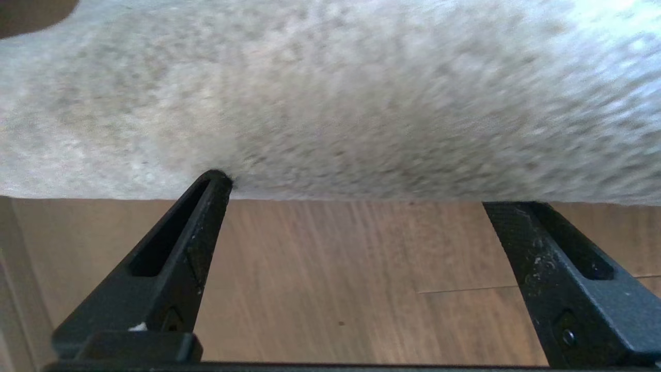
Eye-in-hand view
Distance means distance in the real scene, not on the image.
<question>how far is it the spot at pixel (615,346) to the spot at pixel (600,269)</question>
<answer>2.0 centimeters.</answer>
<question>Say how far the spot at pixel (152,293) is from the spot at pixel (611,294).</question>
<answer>9.5 centimeters.</answer>
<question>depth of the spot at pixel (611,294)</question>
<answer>6.9 centimeters.</answer>
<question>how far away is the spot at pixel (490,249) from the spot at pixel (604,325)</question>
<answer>13.3 centimeters.</answer>
